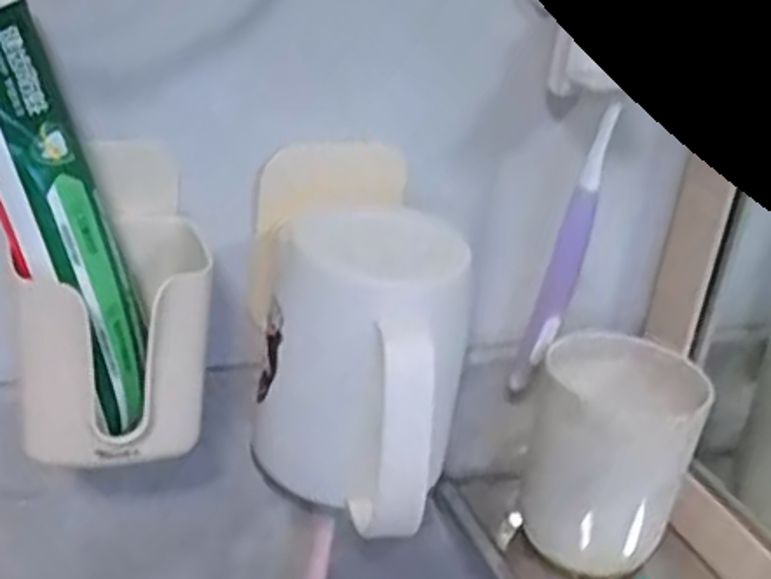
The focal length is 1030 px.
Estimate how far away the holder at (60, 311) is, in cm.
42.0
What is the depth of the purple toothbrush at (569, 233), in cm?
47.1
